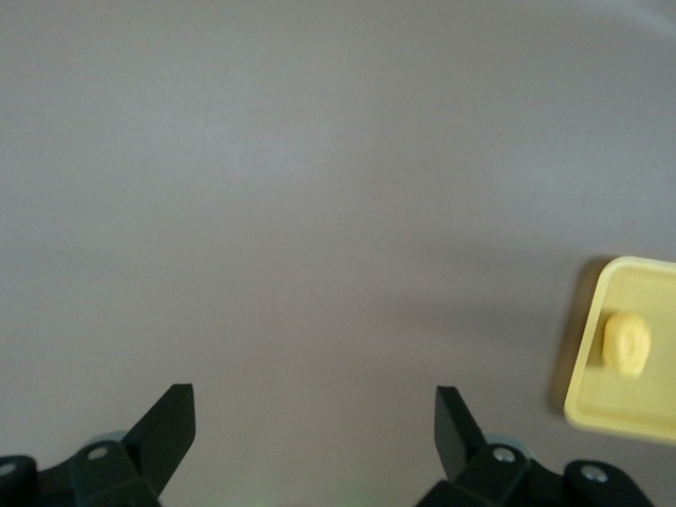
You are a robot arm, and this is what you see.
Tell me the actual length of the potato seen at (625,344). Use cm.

Looks like 9.3 cm.

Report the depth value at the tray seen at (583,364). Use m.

0.604 m.

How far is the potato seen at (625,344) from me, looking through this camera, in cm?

It's about 57.7 cm away.

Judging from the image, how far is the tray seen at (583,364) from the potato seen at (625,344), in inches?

About 2.5 in, straight-line.

